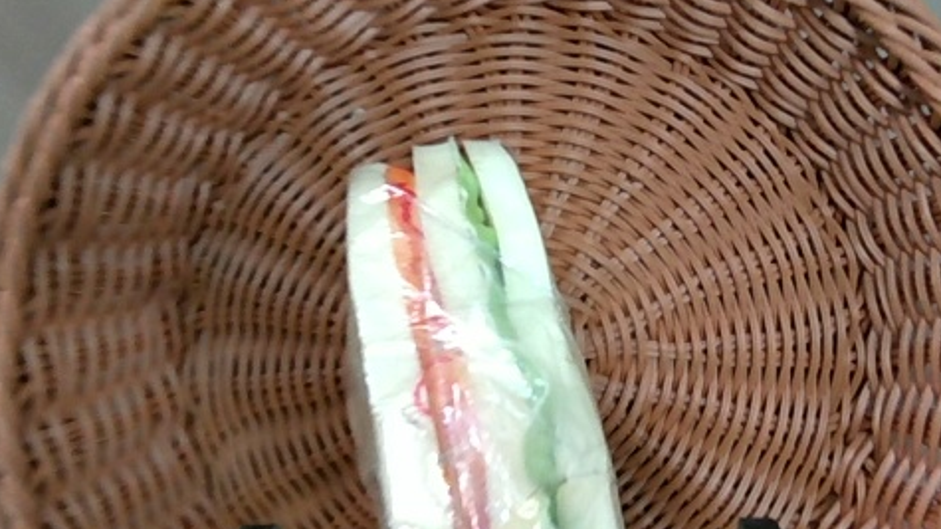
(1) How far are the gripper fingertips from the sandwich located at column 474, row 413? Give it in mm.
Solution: About 20mm straight-line.
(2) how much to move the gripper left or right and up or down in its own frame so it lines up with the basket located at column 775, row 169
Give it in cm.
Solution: Shift 8.1cm right and 6.4cm up.
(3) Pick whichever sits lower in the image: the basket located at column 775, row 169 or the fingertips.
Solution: The fingertips are lower in the image.
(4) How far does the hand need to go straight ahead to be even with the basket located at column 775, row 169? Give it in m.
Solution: I'd say 0.093m.
